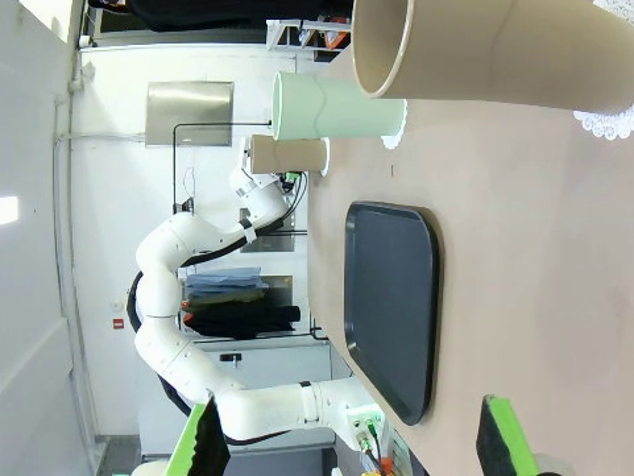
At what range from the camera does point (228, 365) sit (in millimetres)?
4371

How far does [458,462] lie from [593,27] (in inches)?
16.56

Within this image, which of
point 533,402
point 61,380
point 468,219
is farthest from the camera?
point 61,380

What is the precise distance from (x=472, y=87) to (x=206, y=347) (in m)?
4.35

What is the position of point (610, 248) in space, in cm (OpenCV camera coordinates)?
(18.1, 0.4, 25.8)

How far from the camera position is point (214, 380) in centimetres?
99.1

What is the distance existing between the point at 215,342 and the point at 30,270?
182.9 cm

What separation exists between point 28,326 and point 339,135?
3.33 m

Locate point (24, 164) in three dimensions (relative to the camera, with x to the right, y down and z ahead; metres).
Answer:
(-2.110, -0.567, 2.991)

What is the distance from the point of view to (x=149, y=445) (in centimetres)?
425.5

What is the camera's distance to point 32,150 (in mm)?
3103

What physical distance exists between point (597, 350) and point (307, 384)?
88.0 centimetres

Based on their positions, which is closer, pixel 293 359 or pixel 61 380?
pixel 61 380

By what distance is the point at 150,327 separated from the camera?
986 millimetres

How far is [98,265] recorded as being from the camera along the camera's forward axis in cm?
406.5

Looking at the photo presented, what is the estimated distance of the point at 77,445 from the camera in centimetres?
372.5

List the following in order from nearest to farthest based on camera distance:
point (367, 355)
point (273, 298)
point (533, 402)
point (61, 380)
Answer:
point (533, 402) → point (367, 355) → point (61, 380) → point (273, 298)

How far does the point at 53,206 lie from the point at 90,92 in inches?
42.70

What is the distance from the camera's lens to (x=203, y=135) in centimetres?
417.9

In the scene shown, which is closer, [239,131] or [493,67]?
[493,67]

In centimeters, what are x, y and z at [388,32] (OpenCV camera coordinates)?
(3.8, -11.5, 24.9)

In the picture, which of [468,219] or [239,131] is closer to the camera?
[468,219]

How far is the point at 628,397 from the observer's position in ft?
0.77
